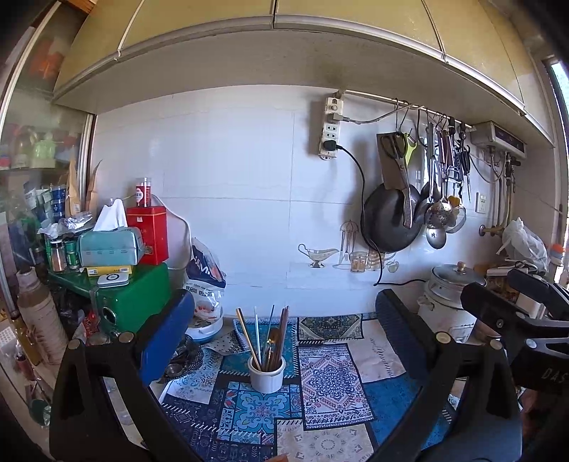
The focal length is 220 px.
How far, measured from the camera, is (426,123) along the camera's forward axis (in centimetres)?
59.0

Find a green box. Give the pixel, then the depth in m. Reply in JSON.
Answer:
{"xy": [135, 298], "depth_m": 0.469}

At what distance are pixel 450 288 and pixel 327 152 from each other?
22.72 inches

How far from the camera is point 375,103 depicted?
0.598 m

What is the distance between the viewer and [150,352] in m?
0.066

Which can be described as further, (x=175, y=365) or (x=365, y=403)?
(x=175, y=365)

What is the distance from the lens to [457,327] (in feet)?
1.576

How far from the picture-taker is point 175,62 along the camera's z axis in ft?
1.314

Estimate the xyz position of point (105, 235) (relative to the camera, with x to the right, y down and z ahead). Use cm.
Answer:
(-51.5, 1.8, 47.1)

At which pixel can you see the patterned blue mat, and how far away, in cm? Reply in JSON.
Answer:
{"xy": [320, 397], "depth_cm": 43.1}

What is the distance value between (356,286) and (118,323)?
74.7 centimetres

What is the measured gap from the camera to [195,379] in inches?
17.88

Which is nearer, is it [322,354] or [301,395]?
[301,395]

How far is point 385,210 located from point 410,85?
39.2 centimetres

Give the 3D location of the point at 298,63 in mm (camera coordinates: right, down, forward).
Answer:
(35, -437, 454)

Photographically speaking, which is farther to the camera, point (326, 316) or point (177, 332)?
point (326, 316)

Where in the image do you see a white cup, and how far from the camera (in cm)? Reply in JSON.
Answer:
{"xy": [267, 374], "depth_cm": 42.0}

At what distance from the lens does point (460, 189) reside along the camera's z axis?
55.9 centimetres

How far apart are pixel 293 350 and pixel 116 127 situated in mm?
1077

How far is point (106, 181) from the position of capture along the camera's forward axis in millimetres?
654
